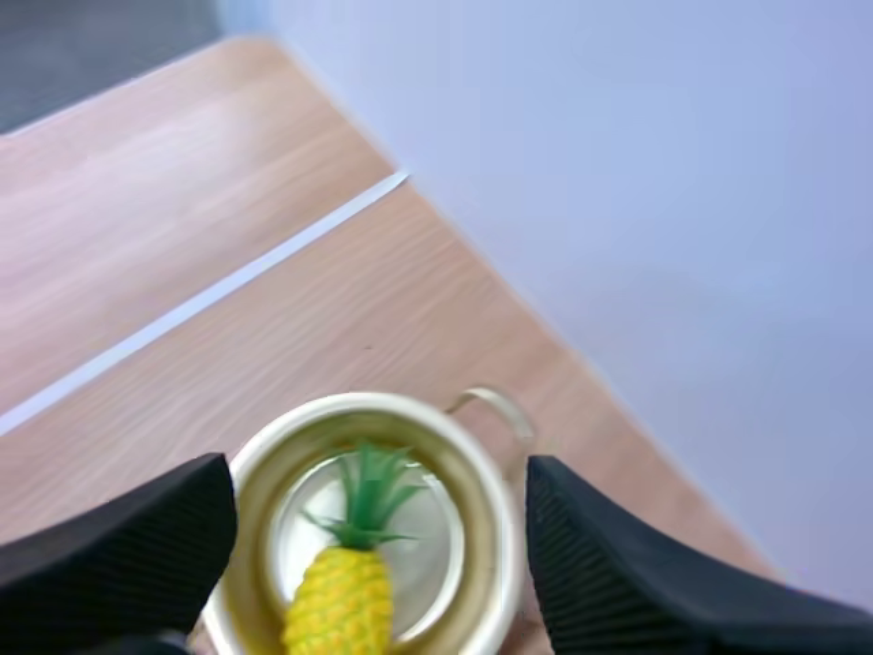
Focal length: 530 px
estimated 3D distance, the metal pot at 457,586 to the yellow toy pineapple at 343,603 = 59 millimeters
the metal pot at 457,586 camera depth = 274 millimeters
